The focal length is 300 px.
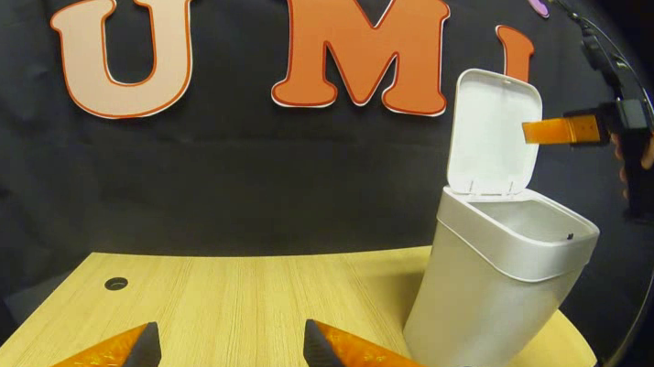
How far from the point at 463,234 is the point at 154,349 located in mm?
214

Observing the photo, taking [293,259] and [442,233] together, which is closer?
[442,233]

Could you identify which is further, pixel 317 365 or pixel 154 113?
pixel 154 113

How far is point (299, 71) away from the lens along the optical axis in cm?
29.4

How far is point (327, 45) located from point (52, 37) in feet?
1.137

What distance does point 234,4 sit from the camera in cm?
25.1

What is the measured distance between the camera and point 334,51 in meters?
0.289

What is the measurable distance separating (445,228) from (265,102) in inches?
9.01

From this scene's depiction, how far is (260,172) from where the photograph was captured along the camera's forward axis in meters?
0.341

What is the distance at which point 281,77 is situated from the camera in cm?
29.6

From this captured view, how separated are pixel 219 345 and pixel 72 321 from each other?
17.5cm

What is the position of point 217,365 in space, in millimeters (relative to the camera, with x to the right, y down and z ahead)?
(-85, 189, 205)

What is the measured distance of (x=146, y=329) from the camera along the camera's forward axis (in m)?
0.106

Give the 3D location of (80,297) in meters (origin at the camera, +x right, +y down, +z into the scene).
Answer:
(-0.287, 0.161, 0.234)

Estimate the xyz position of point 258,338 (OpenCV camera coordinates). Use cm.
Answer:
(-5.7, 17.6, 25.1)

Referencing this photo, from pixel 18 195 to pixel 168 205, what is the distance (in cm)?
25.0

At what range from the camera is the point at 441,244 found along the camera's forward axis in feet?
0.757

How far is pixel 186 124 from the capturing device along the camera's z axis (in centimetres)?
29.5

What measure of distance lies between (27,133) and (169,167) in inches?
8.84

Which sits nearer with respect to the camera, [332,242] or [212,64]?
[212,64]

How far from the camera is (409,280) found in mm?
375
